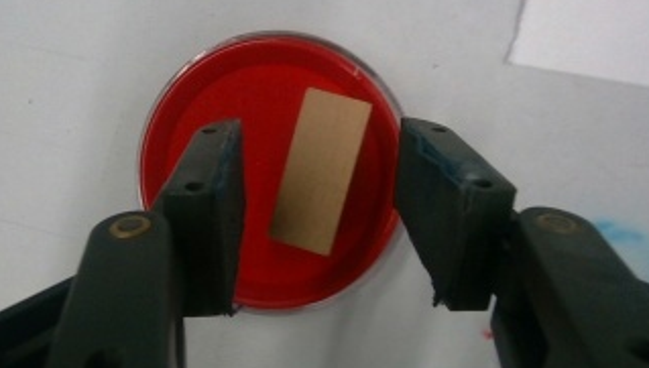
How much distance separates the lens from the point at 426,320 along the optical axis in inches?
5.35

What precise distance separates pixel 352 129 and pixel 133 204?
8.3 centimetres

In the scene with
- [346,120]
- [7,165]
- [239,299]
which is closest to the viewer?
[346,120]

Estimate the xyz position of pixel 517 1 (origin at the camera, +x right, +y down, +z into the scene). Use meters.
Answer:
(0.056, -0.053, 0.131)

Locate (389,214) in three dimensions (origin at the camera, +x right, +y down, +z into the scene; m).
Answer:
(0.018, 0.008, 0.122)

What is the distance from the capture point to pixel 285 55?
12.2cm

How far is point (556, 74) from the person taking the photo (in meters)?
0.131

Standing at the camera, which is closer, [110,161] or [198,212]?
[198,212]

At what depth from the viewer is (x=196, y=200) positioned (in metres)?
0.069

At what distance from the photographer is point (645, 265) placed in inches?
5.16

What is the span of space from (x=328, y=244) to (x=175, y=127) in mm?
59

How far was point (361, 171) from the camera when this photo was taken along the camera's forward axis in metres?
0.122

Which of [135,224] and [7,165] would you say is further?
[7,165]

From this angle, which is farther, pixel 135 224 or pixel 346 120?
pixel 346 120

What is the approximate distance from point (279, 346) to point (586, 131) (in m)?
0.112

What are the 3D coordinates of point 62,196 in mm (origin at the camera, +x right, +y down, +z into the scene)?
(-88, 4, 143)

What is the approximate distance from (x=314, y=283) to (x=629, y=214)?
0.092 metres

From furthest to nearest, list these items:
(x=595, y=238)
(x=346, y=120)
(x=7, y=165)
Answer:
(x=7, y=165), (x=346, y=120), (x=595, y=238)

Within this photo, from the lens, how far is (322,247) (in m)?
0.100

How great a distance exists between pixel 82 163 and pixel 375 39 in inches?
4.05

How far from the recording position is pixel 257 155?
0.125 m

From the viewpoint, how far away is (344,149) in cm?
9.9
